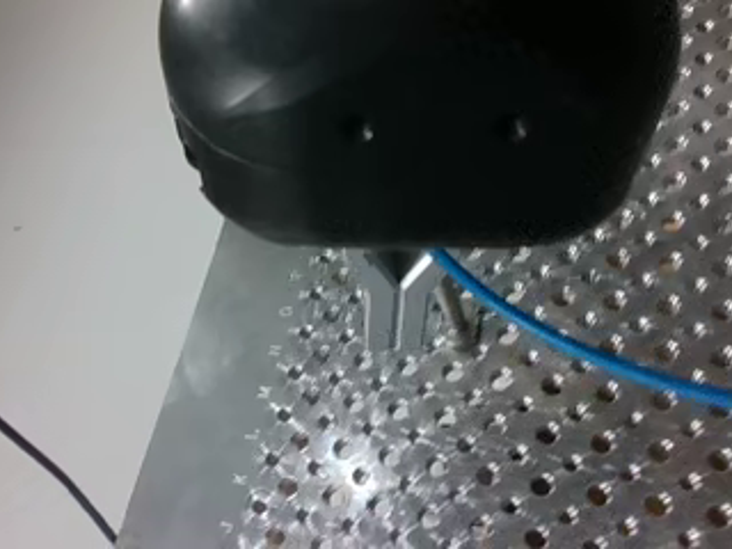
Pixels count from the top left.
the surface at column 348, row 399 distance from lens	296 mm
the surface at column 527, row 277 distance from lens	303 mm
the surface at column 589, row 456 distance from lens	262 mm
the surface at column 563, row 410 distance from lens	271 mm
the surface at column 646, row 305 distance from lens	283 mm
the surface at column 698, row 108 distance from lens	324 mm
